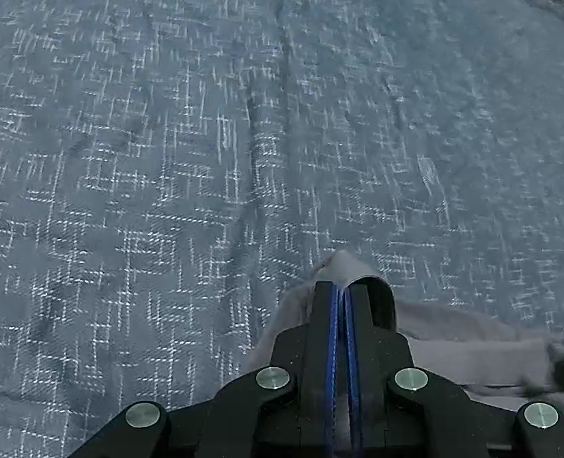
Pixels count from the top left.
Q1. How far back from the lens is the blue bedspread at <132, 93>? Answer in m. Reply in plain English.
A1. About 0.208 m from the camera.

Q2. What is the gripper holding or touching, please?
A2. A piece of grey cloth

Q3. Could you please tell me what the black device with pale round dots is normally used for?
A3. It is used for grasping and picking things up.

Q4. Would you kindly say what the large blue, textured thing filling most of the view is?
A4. A fabric cover

